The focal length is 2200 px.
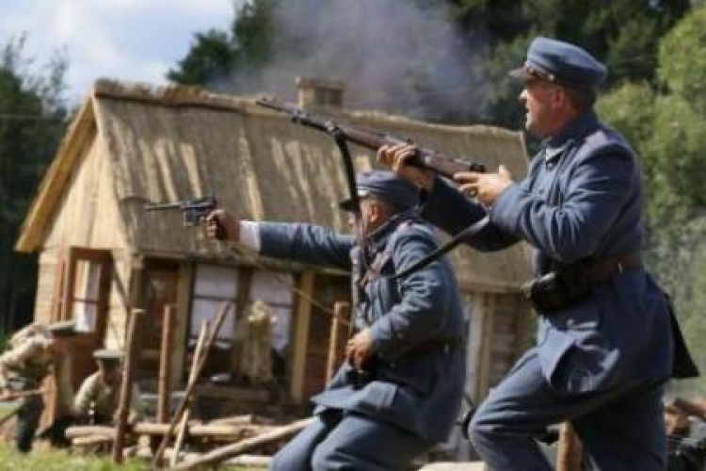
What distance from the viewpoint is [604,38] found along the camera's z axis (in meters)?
43.2

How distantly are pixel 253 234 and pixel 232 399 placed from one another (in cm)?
1800

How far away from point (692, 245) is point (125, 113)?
7474 millimetres

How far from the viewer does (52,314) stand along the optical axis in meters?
28.8

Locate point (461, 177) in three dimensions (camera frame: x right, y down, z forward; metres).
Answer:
(0.36, -0.19, 7.30)

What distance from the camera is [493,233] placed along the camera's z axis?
7441 mm

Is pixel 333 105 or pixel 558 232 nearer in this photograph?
pixel 558 232

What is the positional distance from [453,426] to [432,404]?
10.4 inches

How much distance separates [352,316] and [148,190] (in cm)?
1793

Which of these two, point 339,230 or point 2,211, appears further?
point 2,211

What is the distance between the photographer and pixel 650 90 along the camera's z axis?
32.2m

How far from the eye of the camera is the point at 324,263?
28.5ft

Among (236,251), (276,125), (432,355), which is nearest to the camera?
(432,355)

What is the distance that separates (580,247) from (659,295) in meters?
0.49

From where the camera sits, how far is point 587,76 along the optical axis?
23.8 feet

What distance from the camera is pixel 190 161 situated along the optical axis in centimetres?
2764

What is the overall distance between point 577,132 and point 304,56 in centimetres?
4208

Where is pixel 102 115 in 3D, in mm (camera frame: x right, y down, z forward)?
(-3137, -1501, 27469)

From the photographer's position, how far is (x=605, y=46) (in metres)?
43.2

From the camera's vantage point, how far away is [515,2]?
45.1 metres

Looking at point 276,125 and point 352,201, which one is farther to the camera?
point 276,125

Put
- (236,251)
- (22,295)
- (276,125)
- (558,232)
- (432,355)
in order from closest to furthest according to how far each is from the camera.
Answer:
(558,232) → (432,355) → (236,251) → (276,125) → (22,295)

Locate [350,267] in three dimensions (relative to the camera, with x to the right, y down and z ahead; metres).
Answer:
(-0.01, 0.13, 8.77)
